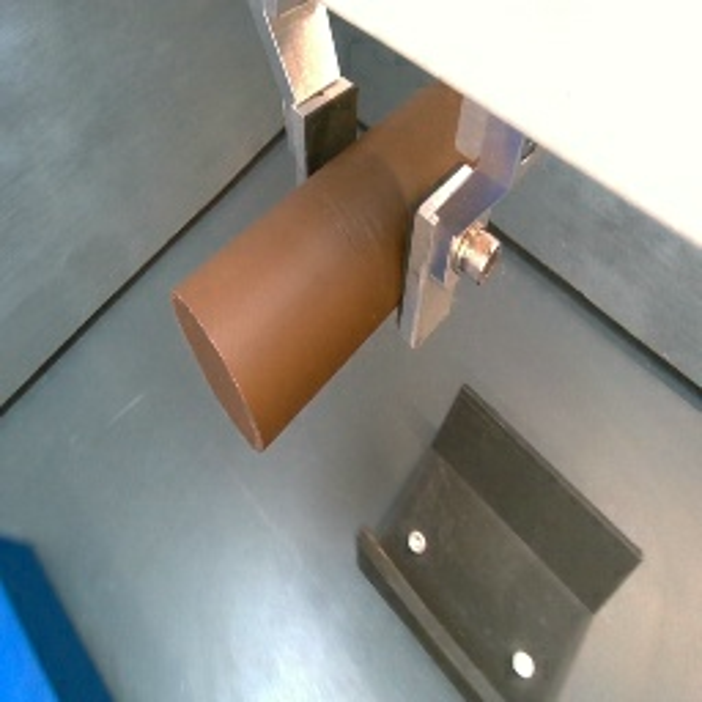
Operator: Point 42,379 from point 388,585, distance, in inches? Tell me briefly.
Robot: About 11.3 inches, straight-line.
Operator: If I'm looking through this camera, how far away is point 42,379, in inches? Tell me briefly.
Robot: Close to 13.0 inches.
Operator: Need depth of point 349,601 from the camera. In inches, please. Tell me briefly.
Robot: Around 10.4 inches.
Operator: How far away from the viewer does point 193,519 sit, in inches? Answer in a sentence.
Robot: Point 193,519 sits about 11.3 inches away.
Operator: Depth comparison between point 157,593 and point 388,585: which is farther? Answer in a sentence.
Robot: My answer is point 157,593.
